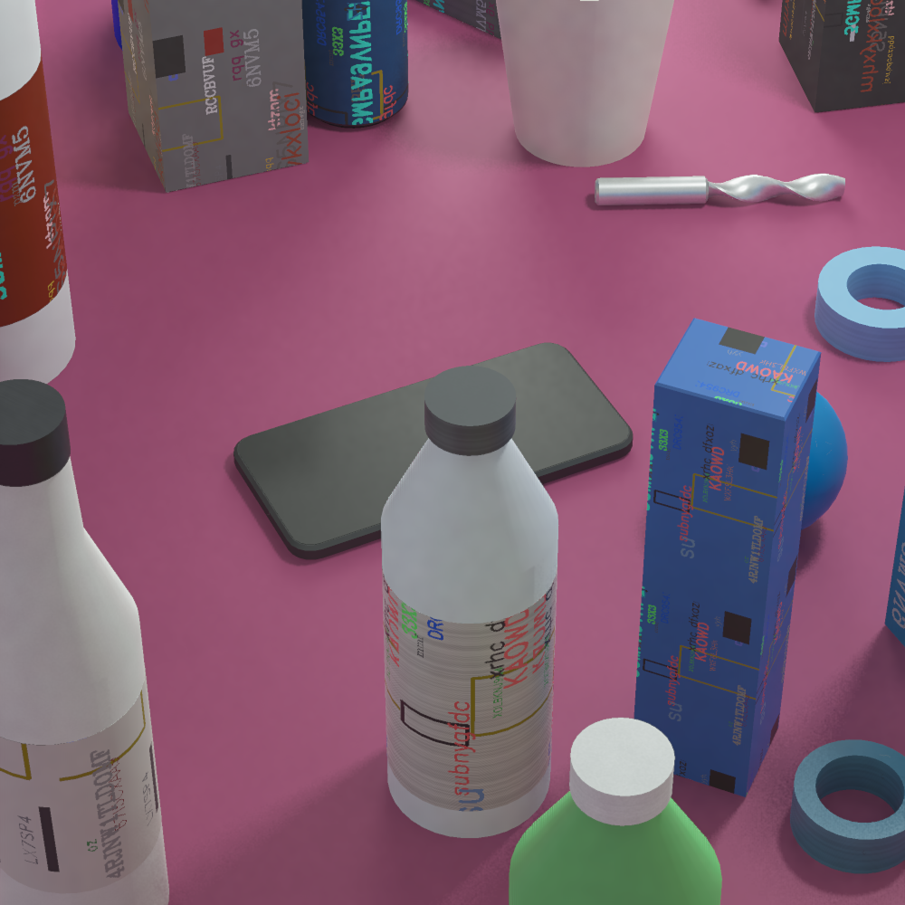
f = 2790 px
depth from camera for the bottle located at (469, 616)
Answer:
0.936 m
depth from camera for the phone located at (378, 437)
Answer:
1.162 m
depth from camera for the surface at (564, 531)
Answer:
1.132 m
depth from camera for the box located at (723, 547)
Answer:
0.949 m
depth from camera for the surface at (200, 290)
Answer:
1.247 m
